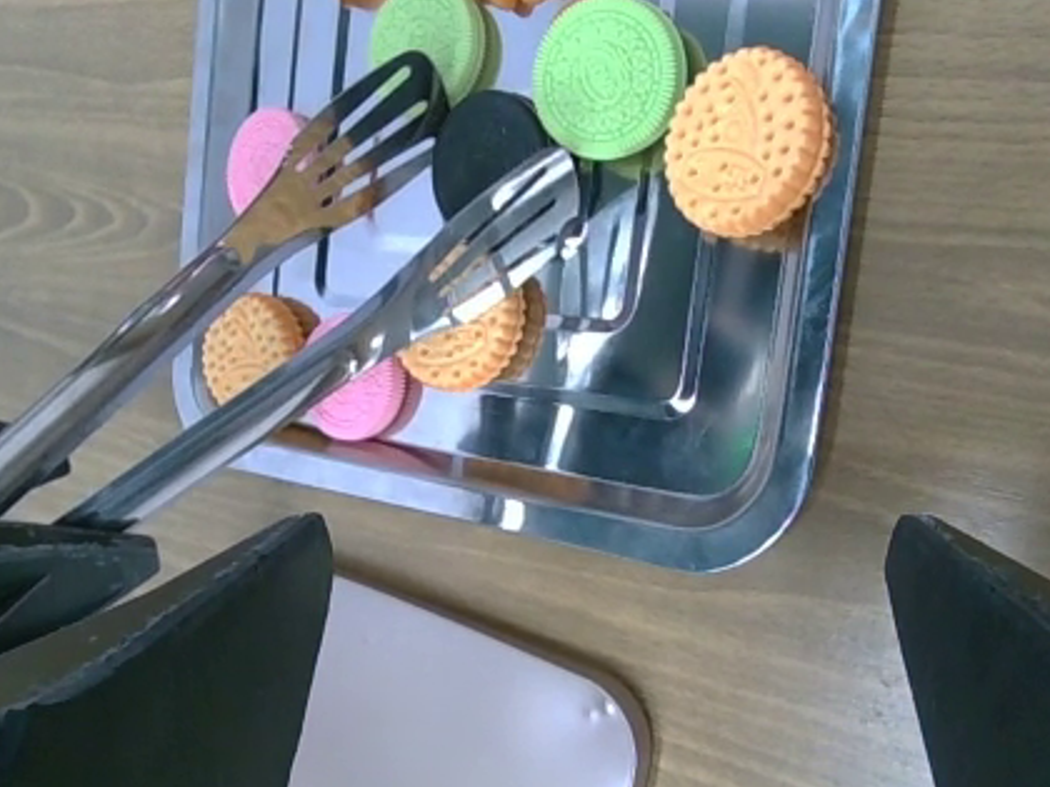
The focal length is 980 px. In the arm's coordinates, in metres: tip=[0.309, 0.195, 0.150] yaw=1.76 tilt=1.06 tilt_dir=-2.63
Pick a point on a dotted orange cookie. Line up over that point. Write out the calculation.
Dotted orange cookie: pixel (751, 143)
Spot straight below the gripper: (844, 590)
Error right in the picture ≈ -0.012 m
Error up in the picture ≈ 0.115 m
Picture right, in the arm's axes = (cos(yaw), sin(yaw)) = (cos(1.76), sin(1.76)) = (-0.188, 0.982)
Picture up, in the arm's axes = (-sin(yaw), cos(yaw)) = (-0.982, -0.188)
Move = error right × picture right + error up × picture up = -0.012 × (-0.188, 0.982) + 0.115 × (-0.982, -0.188) = (-0.111, -0.033) m
New position = tip + move = (0.309, 0.195) + (-0.111, -0.033) = (0.198, 0.162) m
Distance to move = √((-0.111)² + (-0.033)²) = 0.116 m
Lined up before moving (within 0.02 m)? 0.116 ≥ 0.02, so no
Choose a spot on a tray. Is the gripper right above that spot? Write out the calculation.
Tray: pixel (656, 435)
Spot straight below the gripper: (844, 590)
Error right in the picture ≈ -0.053 m
Error up in the picture ≈ 0.046 m
Picture right, in the arm's axes = (cos(yaw), sin(yaw)) = (cos(1.76), sin(1.76)) = (-0.188, 0.982)
Picture up, in the arm's axes = (-sin(yaw), cos(yaw)) = (-0.982, -0.188)
Move = error right × picture right + error up × picture up = -0.053 × (-0.188, 0.982) + 0.046 × (-0.982, -0.188) = (-0.035, -0.061) m
New position = tip + move = (0.309, 0.195) + (-0.035, -0.061) = (0.274, 0.134) m
Distance to move = √((-0.035)² + (-0.061)²) = 0.070 m
Lined up (within 0.02 m)? 0.070 ≥ 0.02, so no
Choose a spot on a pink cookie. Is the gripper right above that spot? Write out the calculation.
Pink cookie: pixel (261, 138)
Spot straight below the gripper: (844, 590)
Error right in the picture ≈ -0.203 m
Error up in the picture ≈ 0.164 m
Picture right, in the arm's axes = (cos(yaw), sin(yaw)) = (cos(1.76), sin(1.76)) = (-0.188, 0.982)
Picture up, in the arm's axes = (-sin(yaw), cos(yaw)) = (-0.982, -0.188)
Move = error right × picture right + error up × picture up = -0.203 × (-0.188, 0.982) + 0.164 × (-0.982, -0.188) = (-0.123, -0.230) m
New position = tip + move = (0.309, 0.195) + (-0.123, -0.230) = (0.186, -0.035) m
Distance to move = √((-0.123)² + (-0.230)²) = 0.261 m
Lined up (within 0.02 m)? 0.261 ≥ 0.02, so no
